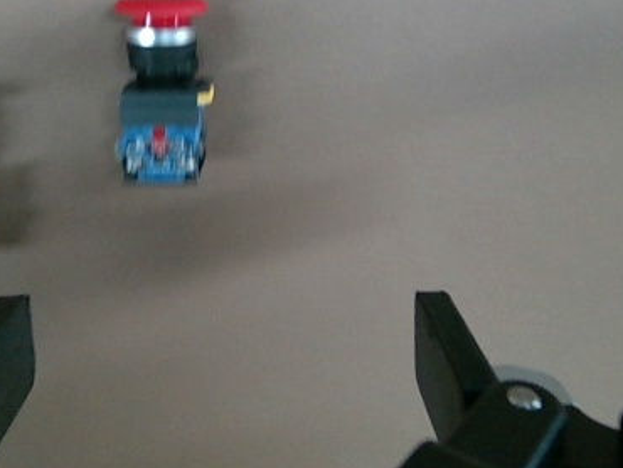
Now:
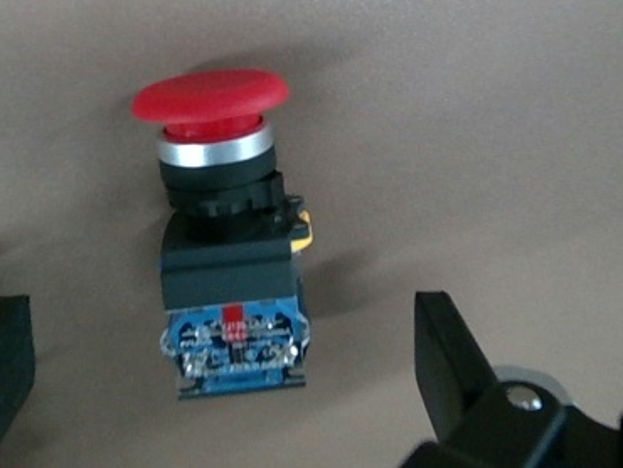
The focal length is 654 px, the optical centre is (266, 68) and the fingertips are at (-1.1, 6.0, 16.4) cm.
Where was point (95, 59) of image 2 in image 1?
out of view
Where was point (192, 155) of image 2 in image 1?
[145, 38]
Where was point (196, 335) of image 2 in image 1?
[136, 146]
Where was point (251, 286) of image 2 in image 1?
[172, 119]
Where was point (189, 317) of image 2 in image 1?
[133, 134]
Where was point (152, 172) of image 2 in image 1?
[120, 51]
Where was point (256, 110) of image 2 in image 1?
[187, 16]
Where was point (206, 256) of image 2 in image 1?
[146, 98]
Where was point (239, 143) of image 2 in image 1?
[174, 36]
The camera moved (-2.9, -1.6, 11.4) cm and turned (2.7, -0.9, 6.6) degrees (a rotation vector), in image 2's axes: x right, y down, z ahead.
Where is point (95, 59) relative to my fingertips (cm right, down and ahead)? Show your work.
In image 1: out of view, so can't triangulate
Estimated depth: about 18.5 cm
Right of the camera = (x - centre x) * depth / focal length = (95 - 266) * 18.5 / 654 = -4.8 cm
Down from the camera = (y - centre y) * depth / focal length = (59 - 68) * 18.5 / 654 = -0.3 cm
Offset = (right, down, depth) - fingertips = (-4.8, -0.3, 18.5) - (-1.1, 6.0, 16.4) = (-3.7, -6.3, 2.1) cm
If I closed now, would that point be between the fingertips? no
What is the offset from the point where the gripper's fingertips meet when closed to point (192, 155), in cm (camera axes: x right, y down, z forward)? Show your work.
In image 1: (145, 38)
Lens distortion: small
Without the rotation = (145, 38) rotated by (-2.7, 0.9, -6.6) degrees = (155, 82)
Disparity in y = 82 - 155 = -73 px
Pixels from centre = 82 - 68 = 14 px
Depth = (focal length * move down - pixels from centre * move ahead) / disparity = (654 * (-1.6) - 14 * 11.4) / (-73) = (-1046.4 - 159.6) / (-73) = -1206 / (-73) = 16.5 cm
Right of the camera = (x - centre x) * depth / focal length = (192 - 266) * 16.5 / 654 = -1.9 cm
Down from the camera = (y - centre y) * depth / focal length = (155 - 68) * 16.5 / 654 = 2.2 cm
Offset = (right, down, depth) - fingertips = (-1.9, 2.2, 16.5) - (-1.1, 6.0, 16.4) = (-0.8, -3.8, 0.1) cm
If I closed now, would that point be between the fingertips? no
